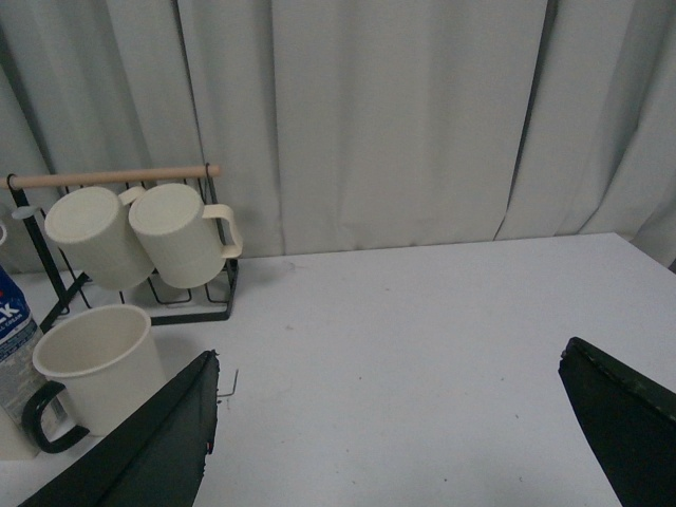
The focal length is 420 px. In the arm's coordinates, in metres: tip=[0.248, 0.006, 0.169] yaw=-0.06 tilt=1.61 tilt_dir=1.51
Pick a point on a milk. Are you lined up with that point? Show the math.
Milk: pixel (12, 338)
Where the gripper would land, going straight down: below the image
Offset right in the image ~ -0.264 m
Offset up in the image ~ 0.174 m
Image right, in the arm's axes = (cos(yaw), sin(yaw)) = (cos(-0.06), sin(-0.06)) = (0.998, -0.060)
Image up, in the arm's axes = (-sin(yaw), cos(yaw)) = (0.060, 0.998)
Move = offset right * image right + offset up * image up = -0.264 * (0.998, -0.060) + 0.174 * (0.060, 0.998) = (-0.253, 0.189) m
New position = tip + move = (0.248, 0.006) + (-0.253, 0.189) = (-0.005, 0.195) m
Length of the move = sqrt((-0.253)**2 + 0.189**2) = 0.316 m
Lined up (within 0.02 m)? 0.316 >= 0.02, so no
